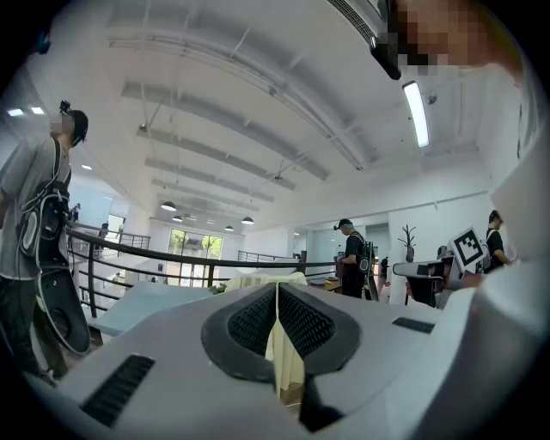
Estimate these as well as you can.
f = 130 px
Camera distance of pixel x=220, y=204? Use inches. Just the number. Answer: 257.6
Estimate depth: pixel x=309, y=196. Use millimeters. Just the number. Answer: 4691
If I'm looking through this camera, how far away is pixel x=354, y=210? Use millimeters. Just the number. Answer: 3306
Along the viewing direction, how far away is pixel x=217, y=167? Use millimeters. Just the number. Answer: 4061
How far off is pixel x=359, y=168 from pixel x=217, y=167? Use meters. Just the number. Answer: 4.375
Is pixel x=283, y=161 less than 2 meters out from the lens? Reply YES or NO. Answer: NO
